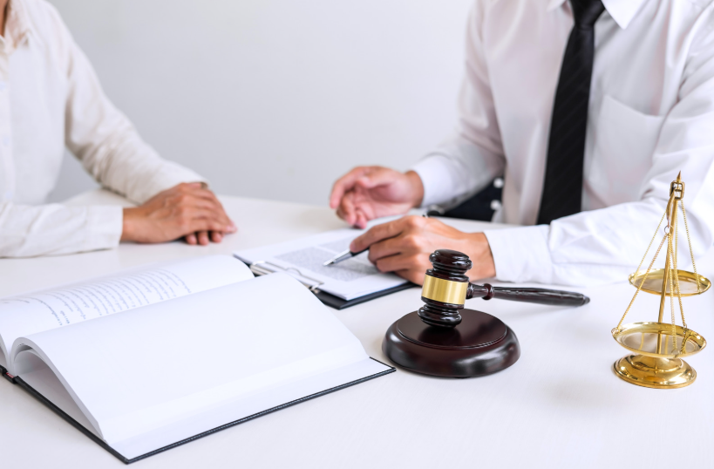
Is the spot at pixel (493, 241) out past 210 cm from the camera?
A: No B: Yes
A
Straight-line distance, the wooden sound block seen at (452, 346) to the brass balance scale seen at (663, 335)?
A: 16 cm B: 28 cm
A
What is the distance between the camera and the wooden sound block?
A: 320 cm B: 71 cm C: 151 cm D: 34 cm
B
